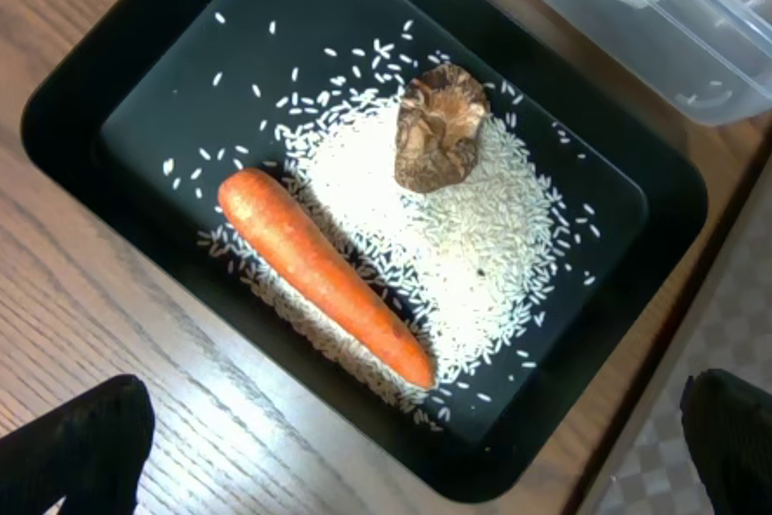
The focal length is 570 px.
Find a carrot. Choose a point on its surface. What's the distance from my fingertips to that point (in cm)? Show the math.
Where the fingertips would meet: at (413, 402), depth ≈ 9.5 cm
Carrot: at (266, 216), depth ≈ 25.3 cm
Forward = object depth − fingertip depth = 25.3 − 9.5 = 15.8 cm
Right of the fingertips ≈ -6.7 cm
Down from the fingertips ≈ -2.8 cm
Distance = √(forward² + right² + down²) = √(15.8² + (-6.7)² + (-2.8)²) = 17.4 cm
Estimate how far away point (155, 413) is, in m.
0.274
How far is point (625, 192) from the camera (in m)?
0.294
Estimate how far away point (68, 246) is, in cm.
27.8
